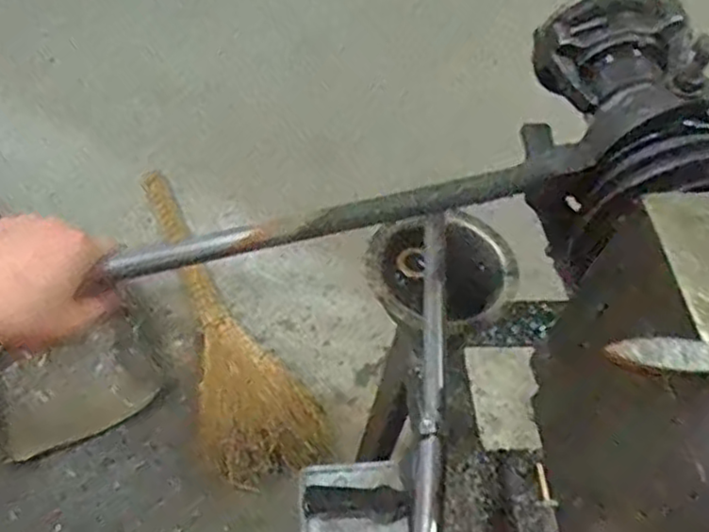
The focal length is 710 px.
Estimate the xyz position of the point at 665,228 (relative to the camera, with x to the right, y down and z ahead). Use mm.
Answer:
(157, -19, 371)

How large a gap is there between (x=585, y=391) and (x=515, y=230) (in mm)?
364

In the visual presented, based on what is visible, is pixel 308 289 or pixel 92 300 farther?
pixel 308 289

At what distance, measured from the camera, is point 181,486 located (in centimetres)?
129.2

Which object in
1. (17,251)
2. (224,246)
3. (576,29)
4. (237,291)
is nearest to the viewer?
(17,251)

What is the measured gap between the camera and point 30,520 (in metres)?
1.243

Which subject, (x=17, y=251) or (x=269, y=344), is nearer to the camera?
(x=17, y=251)

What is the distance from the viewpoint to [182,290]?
1.518 meters

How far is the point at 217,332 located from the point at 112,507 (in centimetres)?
38.9

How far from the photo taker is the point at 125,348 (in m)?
1.490

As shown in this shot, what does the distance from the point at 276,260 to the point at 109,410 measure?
0.494m

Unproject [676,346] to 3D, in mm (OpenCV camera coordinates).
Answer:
(143, 36, 326)

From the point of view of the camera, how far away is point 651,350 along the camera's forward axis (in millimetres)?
325

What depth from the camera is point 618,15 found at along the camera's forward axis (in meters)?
0.540

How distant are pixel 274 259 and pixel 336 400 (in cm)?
34.5

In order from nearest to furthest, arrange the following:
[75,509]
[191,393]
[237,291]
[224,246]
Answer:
[224,246], [75,509], [191,393], [237,291]

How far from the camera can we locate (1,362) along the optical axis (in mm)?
1381

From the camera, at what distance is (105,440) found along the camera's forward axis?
1.327 meters

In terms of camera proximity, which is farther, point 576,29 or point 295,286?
point 295,286

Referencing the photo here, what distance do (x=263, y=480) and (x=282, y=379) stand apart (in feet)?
0.627

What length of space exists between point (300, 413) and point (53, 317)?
0.942 meters

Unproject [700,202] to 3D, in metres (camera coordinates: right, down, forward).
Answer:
(0.180, -0.033, 0.384)

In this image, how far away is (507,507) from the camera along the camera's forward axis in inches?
23.38
